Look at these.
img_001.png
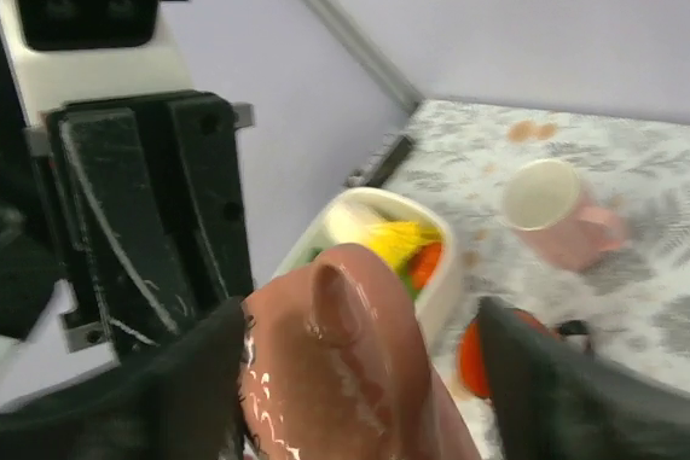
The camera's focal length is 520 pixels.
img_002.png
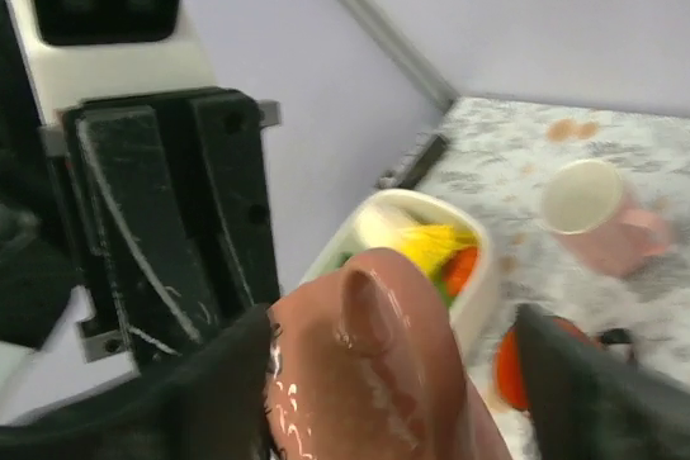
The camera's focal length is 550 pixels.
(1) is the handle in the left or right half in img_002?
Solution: Right.
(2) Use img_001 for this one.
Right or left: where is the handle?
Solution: Right.
